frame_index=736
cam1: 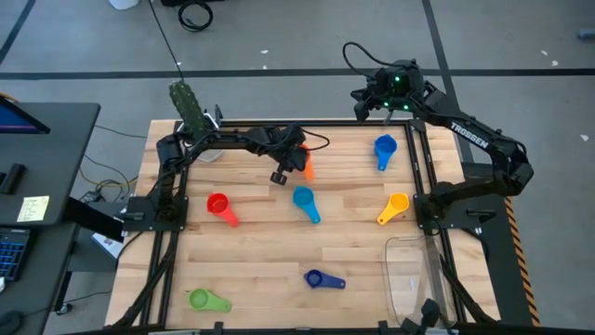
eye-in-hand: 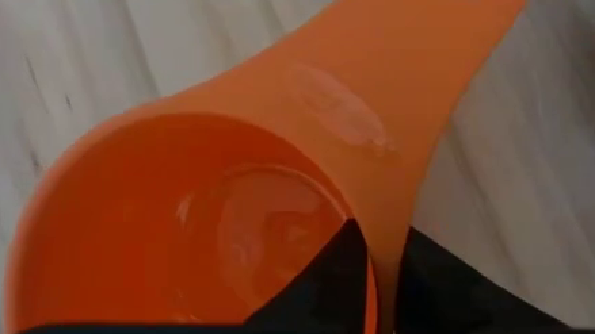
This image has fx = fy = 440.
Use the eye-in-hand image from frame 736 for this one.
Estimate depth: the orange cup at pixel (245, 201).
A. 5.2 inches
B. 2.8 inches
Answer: A
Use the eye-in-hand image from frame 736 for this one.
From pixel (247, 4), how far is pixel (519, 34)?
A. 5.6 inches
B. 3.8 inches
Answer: B
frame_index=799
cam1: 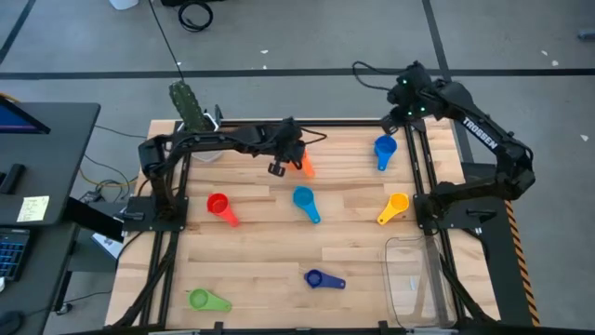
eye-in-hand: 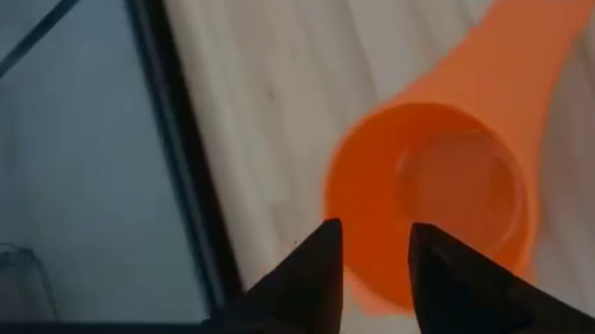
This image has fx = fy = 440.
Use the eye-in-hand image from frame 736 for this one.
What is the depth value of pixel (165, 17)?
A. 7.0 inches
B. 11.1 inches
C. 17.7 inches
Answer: A
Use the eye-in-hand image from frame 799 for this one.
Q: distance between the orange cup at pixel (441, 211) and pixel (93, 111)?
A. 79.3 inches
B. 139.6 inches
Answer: A
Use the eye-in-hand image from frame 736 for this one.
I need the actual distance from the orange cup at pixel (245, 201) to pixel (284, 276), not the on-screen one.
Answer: 1.0 inches
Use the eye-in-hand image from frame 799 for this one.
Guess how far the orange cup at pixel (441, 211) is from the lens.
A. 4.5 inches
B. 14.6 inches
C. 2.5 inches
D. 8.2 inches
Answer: D
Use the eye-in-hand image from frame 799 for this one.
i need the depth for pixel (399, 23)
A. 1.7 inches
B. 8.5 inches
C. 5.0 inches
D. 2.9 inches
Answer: B
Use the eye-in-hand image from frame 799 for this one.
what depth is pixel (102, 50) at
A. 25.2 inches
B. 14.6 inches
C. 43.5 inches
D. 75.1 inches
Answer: D
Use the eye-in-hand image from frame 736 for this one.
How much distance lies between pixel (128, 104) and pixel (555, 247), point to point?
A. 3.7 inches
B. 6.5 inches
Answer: B
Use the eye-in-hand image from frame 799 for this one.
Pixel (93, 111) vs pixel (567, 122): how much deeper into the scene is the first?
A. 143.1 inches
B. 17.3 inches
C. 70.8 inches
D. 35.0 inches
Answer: C
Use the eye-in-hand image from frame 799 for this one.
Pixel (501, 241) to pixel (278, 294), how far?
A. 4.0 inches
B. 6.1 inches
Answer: B
